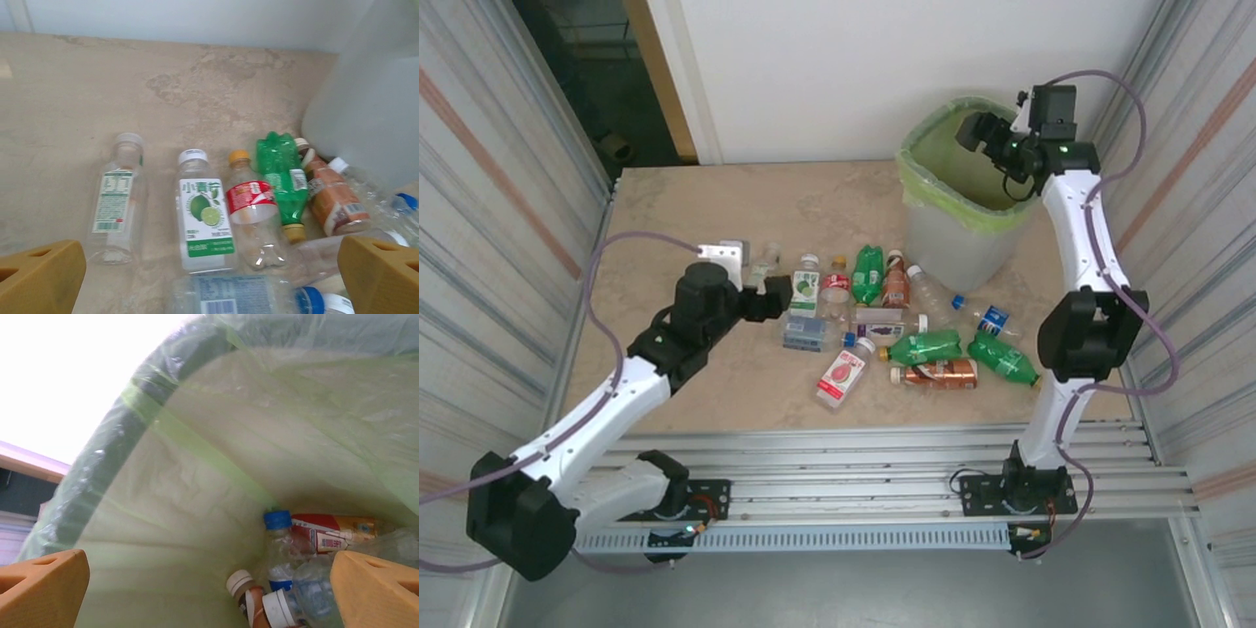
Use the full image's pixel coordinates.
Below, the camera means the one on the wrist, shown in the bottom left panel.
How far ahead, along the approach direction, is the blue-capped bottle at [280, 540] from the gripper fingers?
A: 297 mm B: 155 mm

B

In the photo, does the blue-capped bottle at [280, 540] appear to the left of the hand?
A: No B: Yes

A

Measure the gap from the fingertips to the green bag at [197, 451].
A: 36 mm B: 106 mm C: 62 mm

B

